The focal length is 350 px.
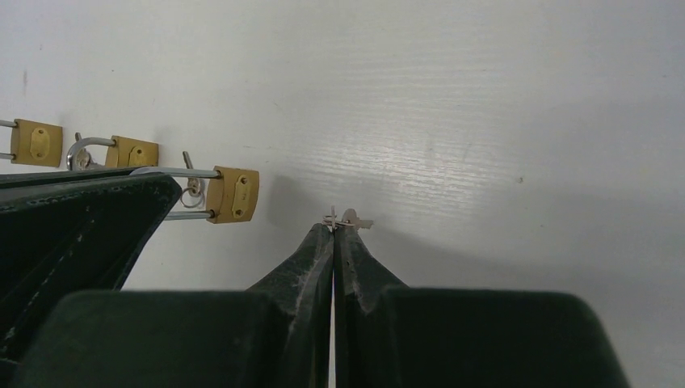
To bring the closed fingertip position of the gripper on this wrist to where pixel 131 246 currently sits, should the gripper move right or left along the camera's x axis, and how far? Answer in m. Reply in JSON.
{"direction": "left", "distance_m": 0.082}

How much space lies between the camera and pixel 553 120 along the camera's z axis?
159mm

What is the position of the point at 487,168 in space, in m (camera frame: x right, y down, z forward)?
(0.072, -0.012, 0.169)

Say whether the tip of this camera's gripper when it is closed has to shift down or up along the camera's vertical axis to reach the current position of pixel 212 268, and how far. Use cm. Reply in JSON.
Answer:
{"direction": "down", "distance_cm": 3.3}

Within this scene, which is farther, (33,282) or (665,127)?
(665,127)

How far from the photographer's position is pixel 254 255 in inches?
8.69

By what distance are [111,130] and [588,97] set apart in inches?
12.67

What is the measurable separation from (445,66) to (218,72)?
0.151 metres

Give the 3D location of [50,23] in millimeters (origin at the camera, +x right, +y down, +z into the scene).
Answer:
(-269, -157, 321)

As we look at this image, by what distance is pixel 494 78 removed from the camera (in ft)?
0.557

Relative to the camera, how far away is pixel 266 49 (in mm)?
224

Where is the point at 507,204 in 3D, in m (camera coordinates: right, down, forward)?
(0.080, 0.006, 0.165)

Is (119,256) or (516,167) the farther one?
(516,167)

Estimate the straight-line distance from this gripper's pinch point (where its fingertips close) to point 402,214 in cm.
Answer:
5.1

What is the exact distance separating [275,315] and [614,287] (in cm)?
16.7

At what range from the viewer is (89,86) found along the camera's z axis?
0.294m

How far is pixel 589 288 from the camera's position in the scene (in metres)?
0.151

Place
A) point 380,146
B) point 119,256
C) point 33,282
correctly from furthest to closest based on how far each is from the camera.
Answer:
point 380,146
point 119,256
point 33,282

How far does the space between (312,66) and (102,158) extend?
19.9 cm

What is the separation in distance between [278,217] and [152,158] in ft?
0.373

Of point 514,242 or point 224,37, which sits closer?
point 514,242

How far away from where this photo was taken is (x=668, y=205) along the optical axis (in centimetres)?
14.2

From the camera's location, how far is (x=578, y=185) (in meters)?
0.154

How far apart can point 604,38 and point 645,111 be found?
0.037 metres

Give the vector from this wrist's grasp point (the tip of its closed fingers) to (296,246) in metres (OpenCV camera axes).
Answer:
(-0.024, 0.014, 0.060)

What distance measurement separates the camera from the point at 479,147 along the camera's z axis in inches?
6.75

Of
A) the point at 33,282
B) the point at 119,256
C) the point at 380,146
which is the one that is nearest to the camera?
the point at 33,282
